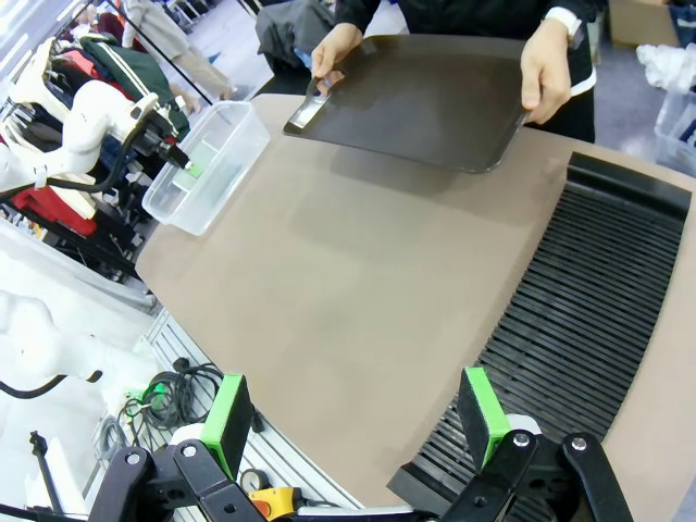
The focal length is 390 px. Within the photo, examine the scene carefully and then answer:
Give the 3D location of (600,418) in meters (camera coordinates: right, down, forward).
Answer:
(0.268, 0.159, 0.338)

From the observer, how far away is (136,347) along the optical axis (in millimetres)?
992

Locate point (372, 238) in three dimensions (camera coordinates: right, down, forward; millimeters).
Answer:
(37, -47, 615)

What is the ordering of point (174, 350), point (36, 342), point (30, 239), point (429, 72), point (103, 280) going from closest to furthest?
1. point (429, 72)
2. point (36, 342)
3. point (174, 350)
4. point (30, 239)
5. point (103, 280)

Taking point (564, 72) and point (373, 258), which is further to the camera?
point (373, 258)

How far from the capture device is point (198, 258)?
32.52 inches

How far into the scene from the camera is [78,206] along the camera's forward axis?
156.4cm

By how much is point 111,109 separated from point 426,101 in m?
0.64

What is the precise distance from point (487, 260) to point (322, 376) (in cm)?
28.3

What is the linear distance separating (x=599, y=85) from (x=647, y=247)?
171.8cm

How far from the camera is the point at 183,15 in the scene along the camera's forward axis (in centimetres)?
408.6

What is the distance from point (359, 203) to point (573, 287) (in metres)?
0.38

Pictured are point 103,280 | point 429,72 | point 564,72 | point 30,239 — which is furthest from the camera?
point 103,280

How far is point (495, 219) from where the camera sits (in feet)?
1.73

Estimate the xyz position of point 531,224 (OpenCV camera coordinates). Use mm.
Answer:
(249, -60, 496)

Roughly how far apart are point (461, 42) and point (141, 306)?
7.956ft

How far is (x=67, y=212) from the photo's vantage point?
173.7cm

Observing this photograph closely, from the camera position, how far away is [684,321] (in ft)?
1.08

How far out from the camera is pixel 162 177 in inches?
35.31

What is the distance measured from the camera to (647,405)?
0.32 meters

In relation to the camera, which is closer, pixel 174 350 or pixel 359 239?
pixel 359 239

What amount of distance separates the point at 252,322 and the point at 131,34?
93.58 inches

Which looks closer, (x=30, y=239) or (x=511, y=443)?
(x=511, y=443)
